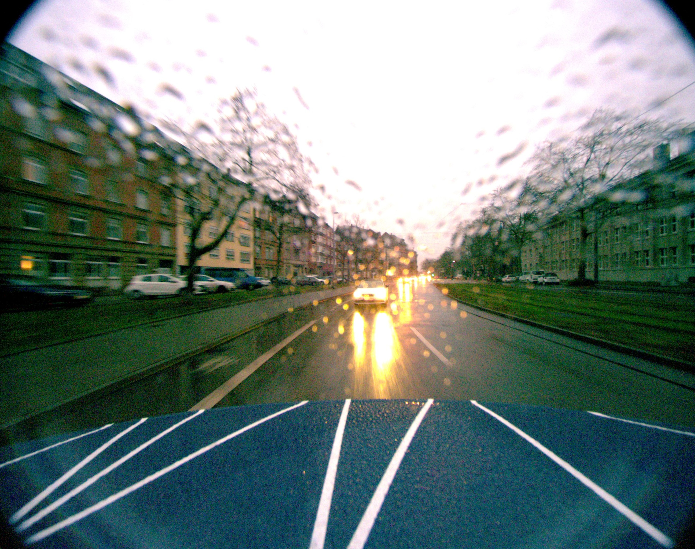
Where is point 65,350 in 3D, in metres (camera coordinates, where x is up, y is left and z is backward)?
(-1.63, 6.29, -5.42)

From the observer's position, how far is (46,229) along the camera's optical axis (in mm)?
18056

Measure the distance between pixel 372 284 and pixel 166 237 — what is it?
83.8ft

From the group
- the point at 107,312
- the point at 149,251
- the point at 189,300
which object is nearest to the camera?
the point at 107,312

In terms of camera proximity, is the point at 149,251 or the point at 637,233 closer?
the point at 149,251

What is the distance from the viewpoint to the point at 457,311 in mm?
10512

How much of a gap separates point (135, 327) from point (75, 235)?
66.5ft

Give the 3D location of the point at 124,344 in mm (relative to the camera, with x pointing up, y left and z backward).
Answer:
(-1630, 5438, -5924)

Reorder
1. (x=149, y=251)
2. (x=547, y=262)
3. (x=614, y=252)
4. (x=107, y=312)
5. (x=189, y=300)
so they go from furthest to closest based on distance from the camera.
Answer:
(x=547, y=262) > (x=614, y=252) > (x=149, y=251) > (x=189, y=300) > (x=107, y=312)

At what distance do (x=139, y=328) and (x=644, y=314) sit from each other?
638 inches

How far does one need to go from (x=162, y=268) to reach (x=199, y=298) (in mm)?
16767

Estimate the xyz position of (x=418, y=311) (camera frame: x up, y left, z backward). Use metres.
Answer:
(-1.55, -3.15, -10.96)

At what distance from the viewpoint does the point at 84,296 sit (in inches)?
380

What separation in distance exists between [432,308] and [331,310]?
5.07 m

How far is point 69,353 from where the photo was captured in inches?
204

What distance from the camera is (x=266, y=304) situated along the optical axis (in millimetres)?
13519

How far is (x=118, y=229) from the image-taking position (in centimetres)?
2246

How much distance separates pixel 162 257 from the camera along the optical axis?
26.0 meters

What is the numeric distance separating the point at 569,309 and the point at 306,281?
89.3 feet

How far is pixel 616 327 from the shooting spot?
6.28 m

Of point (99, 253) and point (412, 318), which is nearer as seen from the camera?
point (412, 318)

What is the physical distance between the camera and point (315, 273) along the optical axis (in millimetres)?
63216

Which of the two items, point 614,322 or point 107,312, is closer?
point 614,322
